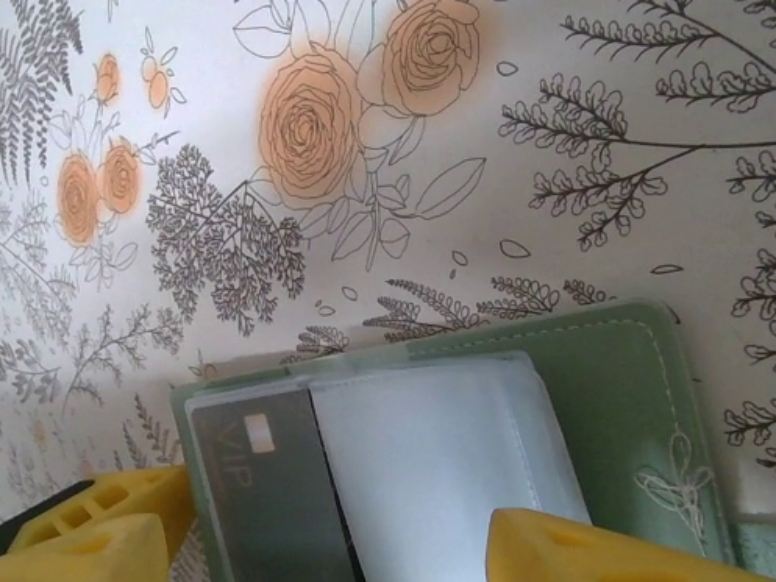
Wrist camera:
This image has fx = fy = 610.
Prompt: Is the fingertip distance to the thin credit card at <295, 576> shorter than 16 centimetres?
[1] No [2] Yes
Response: 2

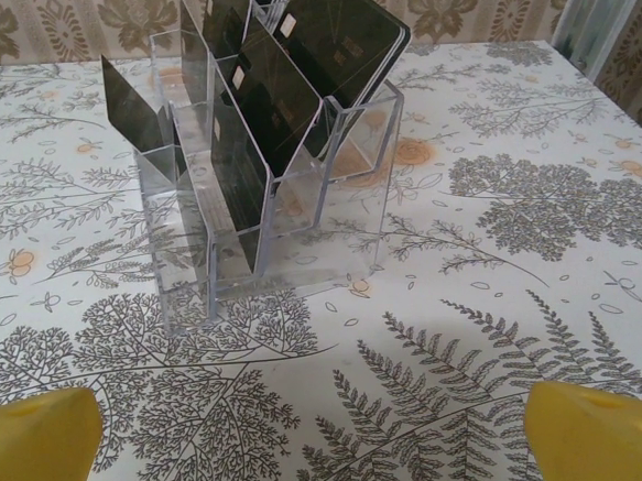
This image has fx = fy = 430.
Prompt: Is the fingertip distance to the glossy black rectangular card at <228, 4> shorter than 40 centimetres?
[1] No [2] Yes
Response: 2

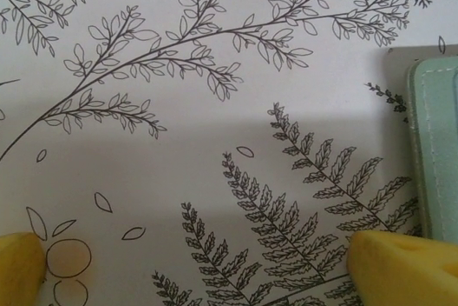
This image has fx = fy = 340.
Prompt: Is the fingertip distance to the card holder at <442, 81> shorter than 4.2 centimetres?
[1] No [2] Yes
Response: 1

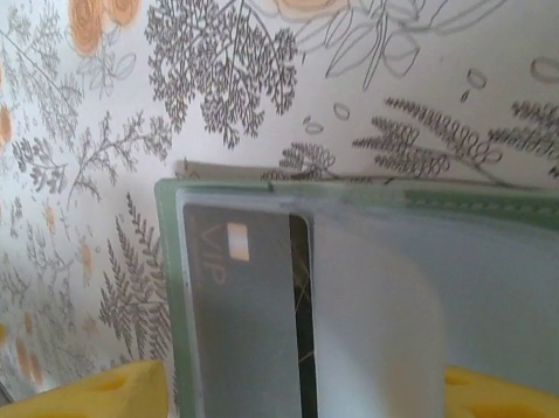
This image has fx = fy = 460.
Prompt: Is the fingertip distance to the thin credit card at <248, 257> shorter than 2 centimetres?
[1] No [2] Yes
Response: 1

